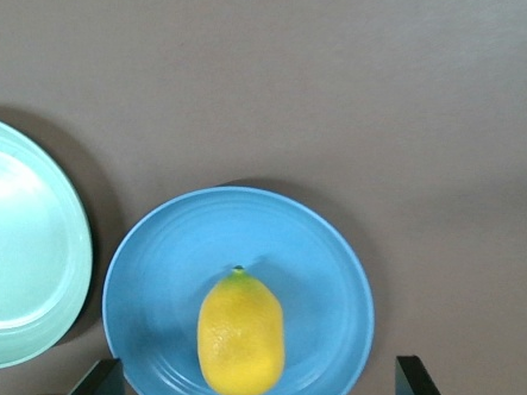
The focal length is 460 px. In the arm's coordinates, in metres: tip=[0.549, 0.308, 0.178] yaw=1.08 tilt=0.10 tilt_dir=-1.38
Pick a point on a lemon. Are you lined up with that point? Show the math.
Lemon: at (239, 327)
Spot straight below the gripper: (293, 236)
Error right in the picture ≈ -0.031 m
Error up in the picture ≈ -0.047 m
Picture right, in the arm's axes = (cos(yaw), sin(yaw)) = (cos(1.08), sin(1.08)) = (0.471, 0.882)
Picture up, in the arm's axes = (-sin(yaw), cos(yaw)) = (-0.882, 0.471)
Move = error right × picture right + error up × picture up = -0.031 × (0.471, 0.882) + (-0.047) × (-0.882, 0.471) = (0.027, -0.049) m
Target = tip + move = (0.549, 0.308) + (0.027, -0.049) = (0.576, 0.259) m
Distance to move = √(0.027² + (-0.049)²) = 0.056 m
Lined up (within 0.02 m)? 0.056 ≥ 0.02, so no
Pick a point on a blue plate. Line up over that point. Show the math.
Blue plate: at (211, 230)
Spot straight below the gripper: (293, 236)
Error right in the picture ≈ -0.059 m
Error up in the picture ≈ 0.005 m
Picture right, in the arm's axes = (cos(yaw), sin(yaw)) = (cos(1.08), sin(1.08)) = (0.471, 0.882)
Picture up, in the arm's axes = (-sin(yaw), cos(yaw)) = (-0.882, 0.471)
Move = error right × picture right + error up × picture up = -0.059 × (0.471, 0.882) + 0.005 × (-0.882, 0.471) = (-0.032, -0.050) m
Target = tip + move = (0.549, 0.308) + (-0.032, -0.050) = (0.517, 0.258) m
Distance to move = √((-0.032)² + (-0.050)²) = 0.059 m
Lined up before the move (within 0.02 m)? 0.059 ≥ 0.02, so no
